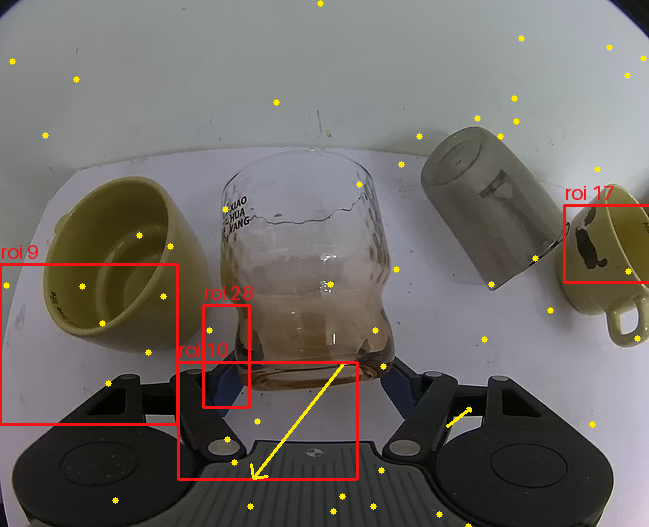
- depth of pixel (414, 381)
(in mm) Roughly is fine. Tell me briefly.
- I'd estimate 105mm.
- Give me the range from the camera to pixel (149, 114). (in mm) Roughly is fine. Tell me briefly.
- Somewhere near 179mm.
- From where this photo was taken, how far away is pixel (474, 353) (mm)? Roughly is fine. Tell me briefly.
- Estimated at 172mm.
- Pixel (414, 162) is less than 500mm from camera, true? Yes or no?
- yes
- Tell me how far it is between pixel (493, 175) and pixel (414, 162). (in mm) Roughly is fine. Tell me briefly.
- Somewhere around 85mm.
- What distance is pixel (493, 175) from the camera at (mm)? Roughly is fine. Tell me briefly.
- I'd estimate 149mm.
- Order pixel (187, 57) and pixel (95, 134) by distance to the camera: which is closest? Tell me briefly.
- Pixel (187, 57) is nearer the lens.
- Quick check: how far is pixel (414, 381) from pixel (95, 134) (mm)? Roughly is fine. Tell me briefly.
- Straight line: 287mm.
